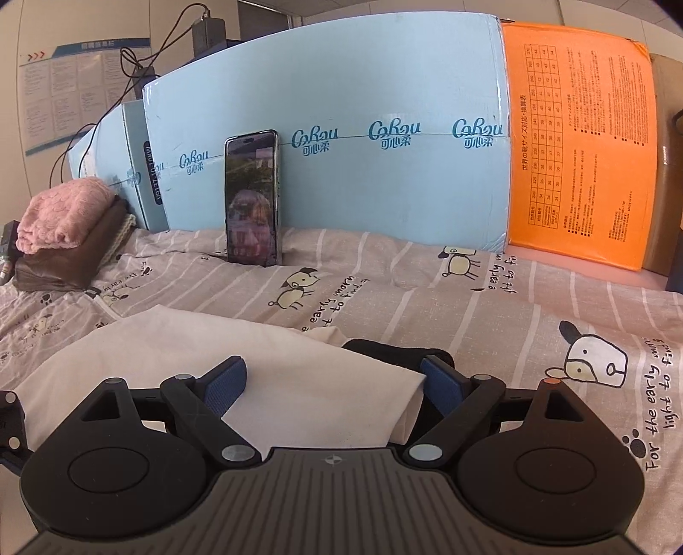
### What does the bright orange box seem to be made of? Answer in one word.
Cardboard

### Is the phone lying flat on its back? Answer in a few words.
No, it's standing upright.

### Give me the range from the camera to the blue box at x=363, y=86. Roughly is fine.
Looking through the camera, the blue box at x=363, y=86 is about 280 millimeters away.

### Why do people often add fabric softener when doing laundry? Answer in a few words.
To make clothes feel softer

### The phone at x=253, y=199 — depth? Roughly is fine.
From where the picture was taken, the phone at x=253, y=199 is about 341 millimeters away.

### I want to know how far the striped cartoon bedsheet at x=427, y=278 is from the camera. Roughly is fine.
In this image, the depth of the striped cartoon bedsheet at x=427, y=278 is roughly 292 millimeters.

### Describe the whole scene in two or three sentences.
A dark gripper with two jaws faces a surface covered by a striped sheet printed with cartoon dogs and English words. White and black cloths lie just beyond the gripper, and a phone stands upright against a large light blue box. An orange box is on the right, folded pink and brown fabrics are on the left, and a poster hangs on the wall behind.

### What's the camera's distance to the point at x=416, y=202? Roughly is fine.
The picture puts the point at x=416, y=202 at a depth of 322 millimeters.

